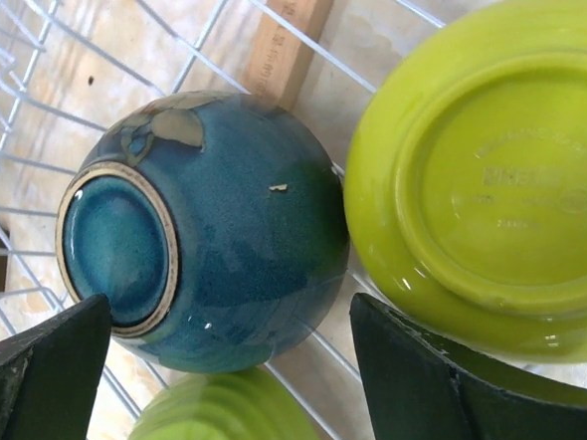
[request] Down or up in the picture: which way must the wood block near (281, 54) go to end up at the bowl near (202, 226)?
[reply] down
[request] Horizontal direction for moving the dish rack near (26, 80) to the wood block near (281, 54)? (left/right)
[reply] right
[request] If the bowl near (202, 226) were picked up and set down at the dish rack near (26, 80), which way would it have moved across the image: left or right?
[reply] left
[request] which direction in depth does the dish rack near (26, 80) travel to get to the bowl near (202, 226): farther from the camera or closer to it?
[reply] closer
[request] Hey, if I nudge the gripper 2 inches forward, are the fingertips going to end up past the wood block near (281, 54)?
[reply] no
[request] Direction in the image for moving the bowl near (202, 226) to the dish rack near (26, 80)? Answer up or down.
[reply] up
